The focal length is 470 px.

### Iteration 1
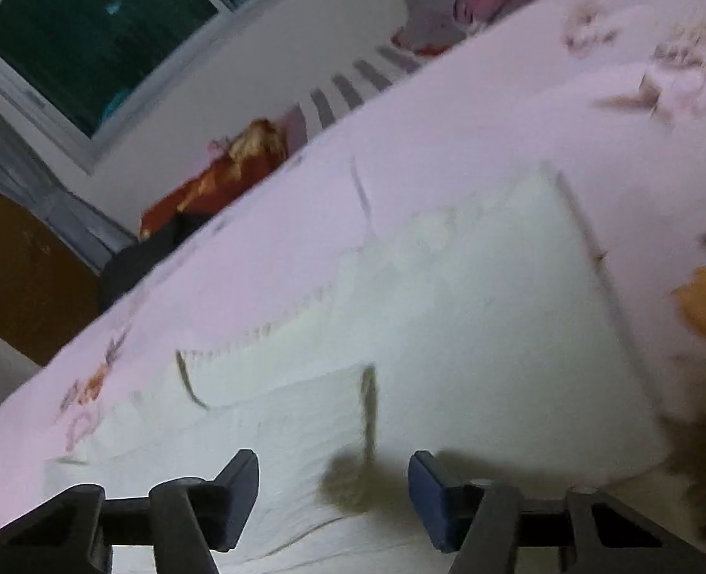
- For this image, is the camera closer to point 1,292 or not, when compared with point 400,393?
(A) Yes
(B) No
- B
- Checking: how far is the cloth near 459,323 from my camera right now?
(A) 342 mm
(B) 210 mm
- B
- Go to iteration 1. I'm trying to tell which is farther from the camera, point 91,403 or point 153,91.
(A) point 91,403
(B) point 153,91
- B

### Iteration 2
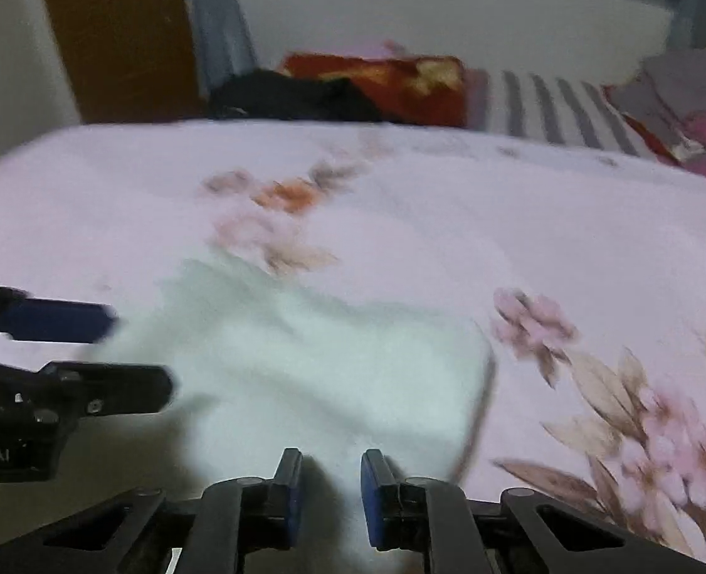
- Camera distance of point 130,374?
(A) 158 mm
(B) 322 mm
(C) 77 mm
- A
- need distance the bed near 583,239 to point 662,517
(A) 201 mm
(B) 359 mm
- A
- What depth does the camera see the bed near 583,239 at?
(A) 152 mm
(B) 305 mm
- B
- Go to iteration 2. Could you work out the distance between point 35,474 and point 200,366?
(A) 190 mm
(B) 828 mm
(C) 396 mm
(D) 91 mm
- D
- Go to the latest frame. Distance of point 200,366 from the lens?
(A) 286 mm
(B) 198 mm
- B
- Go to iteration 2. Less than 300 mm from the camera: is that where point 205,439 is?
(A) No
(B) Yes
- B
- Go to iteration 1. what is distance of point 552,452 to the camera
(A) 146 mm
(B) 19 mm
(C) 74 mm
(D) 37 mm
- A
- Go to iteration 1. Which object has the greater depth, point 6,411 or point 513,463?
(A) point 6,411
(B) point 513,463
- A
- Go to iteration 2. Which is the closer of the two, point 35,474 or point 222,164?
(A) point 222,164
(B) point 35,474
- B
